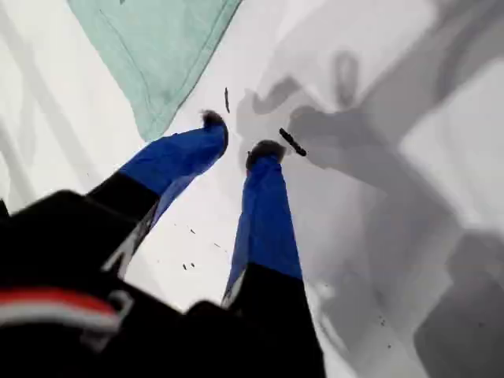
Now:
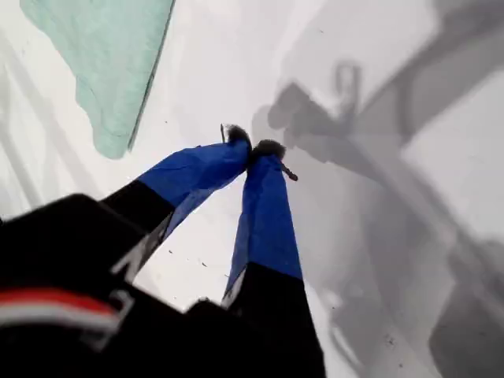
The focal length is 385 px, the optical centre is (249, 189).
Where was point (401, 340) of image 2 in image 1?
[390, 330]
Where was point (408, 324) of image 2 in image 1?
[397, 316]
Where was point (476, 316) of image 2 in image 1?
[465, 311]
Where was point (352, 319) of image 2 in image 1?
[342, 308]
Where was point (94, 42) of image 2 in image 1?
out of view
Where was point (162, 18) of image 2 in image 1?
out of view
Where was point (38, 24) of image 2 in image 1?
out of view
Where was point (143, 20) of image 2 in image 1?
out of view
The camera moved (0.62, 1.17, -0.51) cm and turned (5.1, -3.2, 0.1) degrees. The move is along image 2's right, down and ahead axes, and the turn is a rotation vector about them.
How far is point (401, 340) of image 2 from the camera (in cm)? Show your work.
Same point in image 1: (390, 330)
Lens distortion: small
Corrected for the turn = (390, 330) rotated by (-5.1, 3.2, -0.1) degrees = (421, 374)
Disparity in y = 374 - 340 = 34 px
Pixels from centre = 374 - 189 = 185 px
Depth = (focal length × move down - pixels from centre × move ahead) / disparity = (385 × 1.17 - 185 × (-0.51)) / 34 = (450.45 - (-94.35)) / 34 = 544.8 / 34 = 16.0 cm
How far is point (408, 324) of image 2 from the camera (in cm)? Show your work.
Same point in image 1: (397, 316)
Lens distortion: small
Corrected for the turn = (397, 316) rotated by (-5.1, 3.2, -0.1) degrees = (428, 359)
Disparity in y = 359 - 324 = 35 px
Pixels from centre = 359 - 189 = 170 px
Depth = (focal length × move down - pixels from centre × move ahead) / disparity = (385 × 1.17 - 170 × (-0.51)) / 35 = (450.45 - (-86.7)) / 35 = 537.15 / 35 = 15.3 cm
